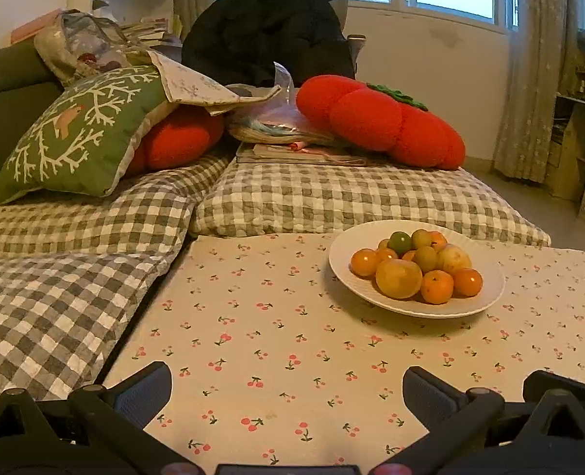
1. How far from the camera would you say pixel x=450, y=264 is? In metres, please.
0.380 metres
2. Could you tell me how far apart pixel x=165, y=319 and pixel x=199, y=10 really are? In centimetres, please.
219.5 centimetres
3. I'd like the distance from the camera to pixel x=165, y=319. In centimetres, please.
37.1 centimetres
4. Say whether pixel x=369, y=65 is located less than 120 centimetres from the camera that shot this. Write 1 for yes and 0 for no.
0
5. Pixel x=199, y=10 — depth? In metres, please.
1.890 metres
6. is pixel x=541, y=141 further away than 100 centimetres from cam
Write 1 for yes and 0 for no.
1
